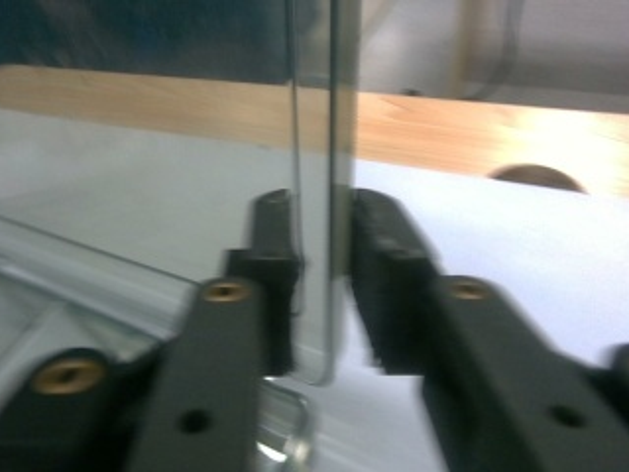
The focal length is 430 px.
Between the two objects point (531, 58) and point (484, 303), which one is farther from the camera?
point (531, 58)

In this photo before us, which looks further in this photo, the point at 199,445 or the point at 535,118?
the point at 535,118

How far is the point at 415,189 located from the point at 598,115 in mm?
148

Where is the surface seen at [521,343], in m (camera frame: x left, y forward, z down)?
(-0.030, 0.063, 0.015)

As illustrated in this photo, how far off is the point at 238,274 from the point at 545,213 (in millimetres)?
176

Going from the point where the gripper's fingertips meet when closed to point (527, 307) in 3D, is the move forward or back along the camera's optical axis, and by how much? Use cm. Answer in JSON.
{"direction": "forward", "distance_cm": 6.1}

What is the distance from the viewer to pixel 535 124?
0.281m

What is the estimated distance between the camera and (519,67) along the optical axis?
160.2cm

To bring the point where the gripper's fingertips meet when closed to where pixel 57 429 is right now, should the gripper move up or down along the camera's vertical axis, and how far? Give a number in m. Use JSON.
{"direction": "down", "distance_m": 0.016}

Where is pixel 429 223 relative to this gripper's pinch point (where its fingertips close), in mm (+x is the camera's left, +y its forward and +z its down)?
(-52, 96, -13)

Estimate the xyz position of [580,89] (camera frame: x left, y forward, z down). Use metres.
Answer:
(-0.883, 1.464, -0.487)

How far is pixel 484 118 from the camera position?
292 millimetres

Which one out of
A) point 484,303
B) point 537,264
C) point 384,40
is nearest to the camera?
point 484,303

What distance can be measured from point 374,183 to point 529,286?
0.296ft

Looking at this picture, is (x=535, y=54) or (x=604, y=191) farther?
(x=535, y=54)

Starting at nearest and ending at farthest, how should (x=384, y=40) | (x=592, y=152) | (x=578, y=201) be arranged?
1. (x=578, y=201)
2. (x=592, y=152)
3. (x=384, y=40)

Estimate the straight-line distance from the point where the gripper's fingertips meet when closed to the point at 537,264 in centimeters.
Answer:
11.8

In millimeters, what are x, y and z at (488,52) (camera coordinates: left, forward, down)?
(-674, 1696, -716)

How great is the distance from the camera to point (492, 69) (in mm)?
1613

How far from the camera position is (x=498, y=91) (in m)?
1.517

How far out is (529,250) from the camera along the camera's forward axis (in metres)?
0.192

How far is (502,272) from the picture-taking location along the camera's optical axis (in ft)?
0.611

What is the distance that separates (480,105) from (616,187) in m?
0.103

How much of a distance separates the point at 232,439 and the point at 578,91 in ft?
5.710

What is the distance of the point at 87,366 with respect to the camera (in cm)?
5.8

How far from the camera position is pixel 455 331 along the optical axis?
6.5cm

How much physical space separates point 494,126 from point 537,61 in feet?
5.268
